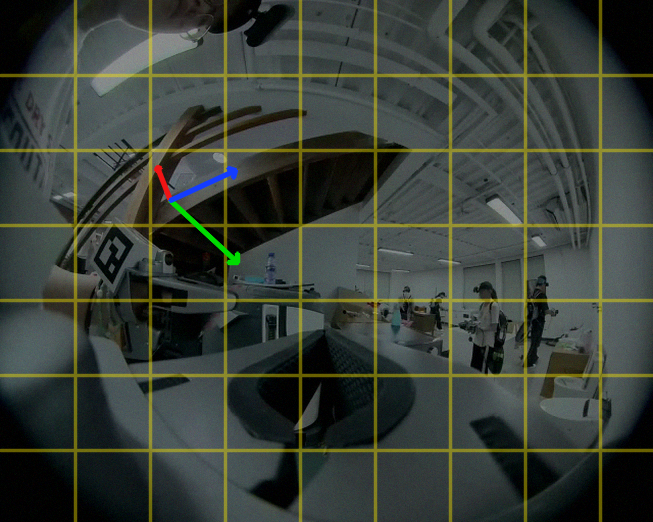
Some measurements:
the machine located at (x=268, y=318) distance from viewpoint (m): 0.69
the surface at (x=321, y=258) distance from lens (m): 2.19
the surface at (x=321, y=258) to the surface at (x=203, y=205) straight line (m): 1.60
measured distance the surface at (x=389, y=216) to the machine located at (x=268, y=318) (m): 2.98
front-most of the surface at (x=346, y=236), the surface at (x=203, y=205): surface at (x=203, y=205)
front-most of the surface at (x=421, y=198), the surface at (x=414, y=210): surface at (x=421, y=198)
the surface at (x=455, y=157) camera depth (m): 1.27
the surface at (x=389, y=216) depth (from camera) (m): 2.99
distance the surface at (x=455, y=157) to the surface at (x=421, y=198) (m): 0.93
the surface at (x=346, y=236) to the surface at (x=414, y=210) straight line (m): 1.44
